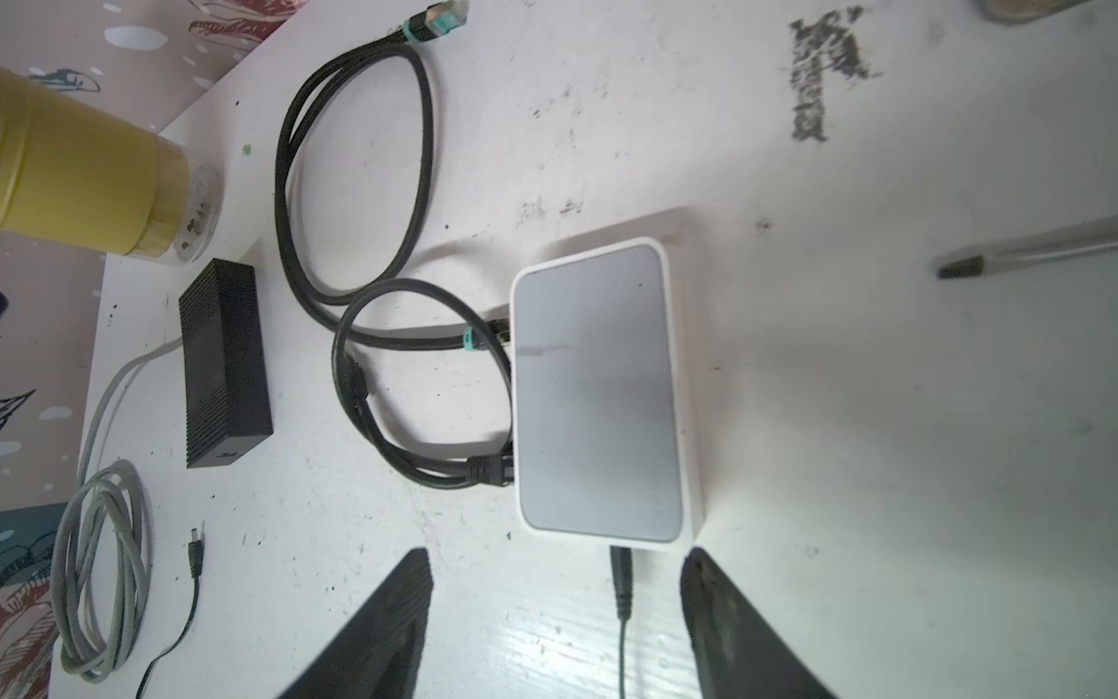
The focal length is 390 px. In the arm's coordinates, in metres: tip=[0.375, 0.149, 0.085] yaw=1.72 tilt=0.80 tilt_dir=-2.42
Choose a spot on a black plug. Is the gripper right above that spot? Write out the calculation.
Black plug: at (491, 472)
Going straight down, the gripper lands at: (624, 521)
Error right in the image ≈ -0.064 m
Error up in the image ≈ 0.012 m
Image right, in the arm's axes = (cos(yaw), sin(yaw)) = (cos(1.72), sin(1.72)) = (-0.149, 0.989)
Image up, in the arm's axes = (-sin(yaw), cos(yaw)) = (-0.989, -0.149)
Move = error right × image right + error up × image up = -0.064 × (-0.149, 0.989) + 0.012 × (-0.989, -0.149) = (-0.002, -0.065) m
Goal = tip + move = (0.375, 0.149) + (-0.002, -0.065) = (0.373, 0.084) m
Distance to move = √((-0.002)² + (-0.065)²) = 0.065 m
Lined up (within 0.02 m)? 0.065 ≥ 0.02, so no
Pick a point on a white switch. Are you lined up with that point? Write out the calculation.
White switch: at (598, 388)
Going straight down, the gripper lands at: (624, 521)
Error right in the image ≈ -0.008 m
Error up in the image ≈ 0.044 m
Image right, in the arm's axes = (cos(yaw), sin(yaw)) = (cos(1.72), sin(1.72)) = (-0.149, 0.989)
Image up, in the arm's axes = (-sin(yaw), cos(yaw)) = (-0.989, -0.149)
Move = error right × image right + error up × image up = -0.008 × (-0.149, 0.989) + 0.044 × (-0.989, -0.149) = (-0.042, -0.014) m
Goal = tip + move = (0.375, 0.149) + (-0.042, -0.014) = (0.333, 0.135) m
Distance to move = √((-0.042)² + (-0.014)²) = 0.044 m
Lined up (within 0.02 m)? 0.044 ≥ 0.02, so no
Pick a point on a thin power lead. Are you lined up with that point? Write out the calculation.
Thin power lead: at (621, 581)
Going straight down, the gripper lands at: (624, 521)
Error right in the image ≈ -0.005 m
Error up in the image ≈ -0.022 m
Image right, in the arm's axes = (cos(yaw), sin(yaw)) = (cos(1.72), sin(1.72)) = (-0.149, 0.989)
Image up, in the arm's axes = (-sin(yaw), cos(yaw)) = (-0.989, -0.149)
Move = error right × image right + error up × image up = -0.005 × (-0.149, 0.989) + (-0.022) × (-0.989, -0.149) = (0.023, -0.002) m
Goal = tip + move = (0.375, 0.149) + (0.023, -0.002) = (0.398, 0.147) m
Distance to move = √(0.023² + (-0.002)²) = 0.023 m
Lined up (within 0.02 m)? 0.023 ≥ 0.02, so no
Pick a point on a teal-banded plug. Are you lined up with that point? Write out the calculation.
Teal-banded plug: at (478, 338)
Going straight down, the gripper lands at: (624, 521)
Error right in the image ≈ -0.071 m
Error up in the image ≈ 0.068 m
Image right, in the arm's axes = (cos(yaw), sin(yaw)) = (cos(1.72), sin(1.72)) = (-0.149, 0.989)
Image up, in the arm's axes = (-sin(yaw), cos(yaw)) = (-0.989, -0.149)
Move = error right × image right + error up × image up = -0.071 × (-0.149, 0.989) + 0.068 × (-0.989, -0.149) = (-0.057, -0.080) m
Goal = tip + move = (0.375, 0.149) + (-0.057, -0.080) = (0.318, 0.069) m
Distance to move = √((-0.057)² + (-0.080)²) = 0.098 m
Lined up (within 0.02 m)? 0.098 ≥ 0.02, so no
